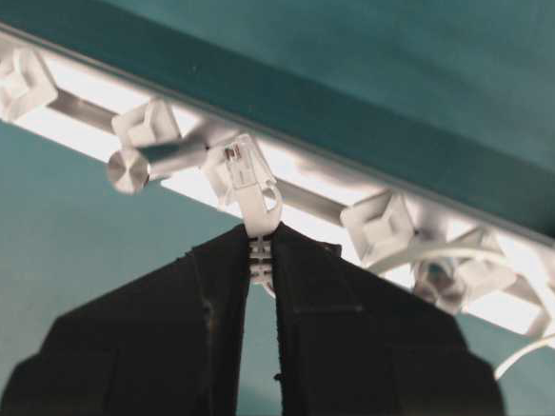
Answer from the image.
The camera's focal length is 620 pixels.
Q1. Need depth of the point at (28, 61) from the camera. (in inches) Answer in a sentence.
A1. The distance from the camera to the point at (28, 61) is 8.1 in.

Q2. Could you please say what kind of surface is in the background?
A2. The background is a plain teal surface.

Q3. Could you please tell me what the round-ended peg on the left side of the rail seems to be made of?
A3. Shiny, silvery metal

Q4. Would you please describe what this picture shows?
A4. A black gripper holds a white connector in front of a pale rail fitted with square white pieces and metal pegs, with a white cable looping at the right.

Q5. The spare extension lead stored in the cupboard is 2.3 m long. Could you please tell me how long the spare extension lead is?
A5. The spare extension lead is 2.3 m long.

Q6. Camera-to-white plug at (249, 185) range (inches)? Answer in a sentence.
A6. The range from the camera to the white plug at (249, 185) is 6.0 in.

